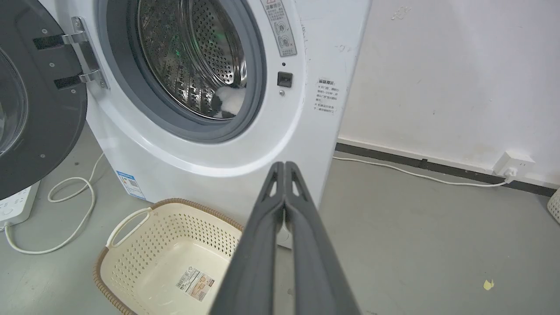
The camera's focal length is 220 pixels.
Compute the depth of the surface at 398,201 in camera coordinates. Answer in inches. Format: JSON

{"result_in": 29.8}

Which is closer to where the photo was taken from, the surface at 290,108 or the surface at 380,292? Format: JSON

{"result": "surface at 290,108"}

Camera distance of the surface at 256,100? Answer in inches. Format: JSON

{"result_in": 14.3}

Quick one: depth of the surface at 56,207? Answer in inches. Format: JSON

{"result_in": 27.1}

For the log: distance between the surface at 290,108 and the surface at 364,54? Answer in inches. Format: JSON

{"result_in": 21.3}

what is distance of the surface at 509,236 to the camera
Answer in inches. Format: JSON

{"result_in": 25.6}

